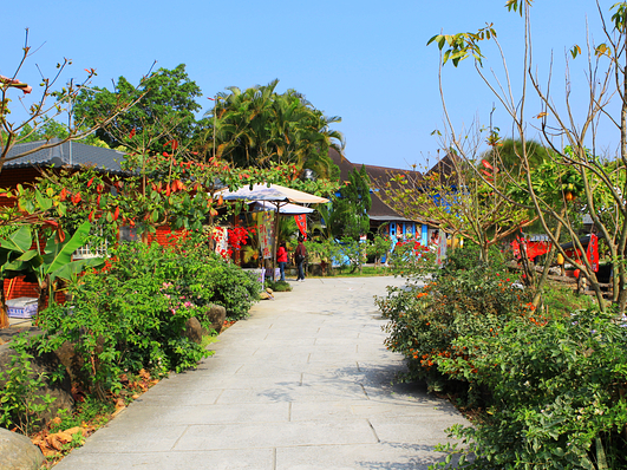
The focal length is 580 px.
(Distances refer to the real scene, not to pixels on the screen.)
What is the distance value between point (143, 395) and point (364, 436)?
271cm

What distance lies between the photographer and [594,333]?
347cm

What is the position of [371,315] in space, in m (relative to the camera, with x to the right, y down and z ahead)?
(1.29, 1.79, 12.72)

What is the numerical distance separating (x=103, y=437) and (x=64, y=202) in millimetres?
3171

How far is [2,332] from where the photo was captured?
6446 millimetres

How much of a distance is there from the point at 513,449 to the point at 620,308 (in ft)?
5.57

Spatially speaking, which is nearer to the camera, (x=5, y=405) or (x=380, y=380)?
(x=5, y=405)

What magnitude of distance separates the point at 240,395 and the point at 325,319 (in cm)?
593

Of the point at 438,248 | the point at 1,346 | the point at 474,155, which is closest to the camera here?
the point at 1,346

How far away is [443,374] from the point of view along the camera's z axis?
606 centimetres

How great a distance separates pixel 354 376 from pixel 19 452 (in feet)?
12.6

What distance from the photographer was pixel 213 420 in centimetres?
536

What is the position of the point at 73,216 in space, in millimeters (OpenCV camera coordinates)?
(-2842, -216, 7211)

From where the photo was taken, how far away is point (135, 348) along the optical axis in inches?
263

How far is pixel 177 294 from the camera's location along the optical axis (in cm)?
668

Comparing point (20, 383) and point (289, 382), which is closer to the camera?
point (20, 383)

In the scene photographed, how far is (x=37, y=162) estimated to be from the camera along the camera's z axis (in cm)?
1224

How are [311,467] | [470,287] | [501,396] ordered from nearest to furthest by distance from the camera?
1. [501,396]
2. [311,467]
3. [470,287]

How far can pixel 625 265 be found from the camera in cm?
421

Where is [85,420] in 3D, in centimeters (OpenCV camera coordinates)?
(-202, 166, 536)

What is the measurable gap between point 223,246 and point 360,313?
481cm

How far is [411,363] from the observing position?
6.34 m

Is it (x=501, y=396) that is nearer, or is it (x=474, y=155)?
(x=501, y=396)
